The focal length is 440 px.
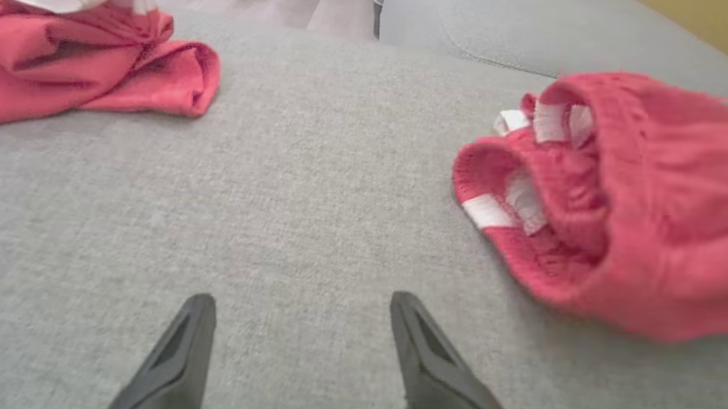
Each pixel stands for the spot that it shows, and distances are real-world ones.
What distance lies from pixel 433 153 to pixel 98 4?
175 millimetres

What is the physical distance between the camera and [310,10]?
6.227 feet

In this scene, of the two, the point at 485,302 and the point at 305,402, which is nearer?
the point at 305,402

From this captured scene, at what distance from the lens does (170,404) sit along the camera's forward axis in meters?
0.069

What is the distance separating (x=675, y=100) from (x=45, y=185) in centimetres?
24.9

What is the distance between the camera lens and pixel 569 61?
609 millimetres

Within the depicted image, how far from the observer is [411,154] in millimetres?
228

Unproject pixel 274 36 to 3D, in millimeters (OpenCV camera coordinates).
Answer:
(-67, -125, 346)

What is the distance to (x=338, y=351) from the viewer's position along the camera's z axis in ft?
0.437

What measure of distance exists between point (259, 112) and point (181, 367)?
0.580 ft

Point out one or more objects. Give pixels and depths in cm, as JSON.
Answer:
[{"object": "garment", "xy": [672, 206], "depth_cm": 15.5}]

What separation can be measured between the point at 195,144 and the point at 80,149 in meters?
0.049

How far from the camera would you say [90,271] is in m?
0.135

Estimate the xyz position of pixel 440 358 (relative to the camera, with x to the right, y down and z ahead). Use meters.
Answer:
(0.014, 0.029, 0.082)

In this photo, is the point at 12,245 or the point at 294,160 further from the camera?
the point at 294,160

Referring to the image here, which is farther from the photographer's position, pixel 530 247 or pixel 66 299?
pixel 530 247

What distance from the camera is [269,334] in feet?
0.435

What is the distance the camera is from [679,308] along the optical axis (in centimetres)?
14.1
